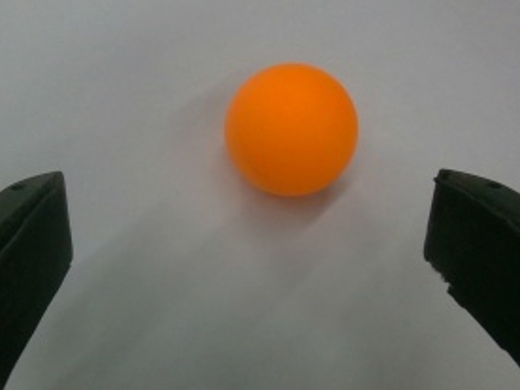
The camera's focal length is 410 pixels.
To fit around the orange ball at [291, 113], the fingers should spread 3.7 cm.
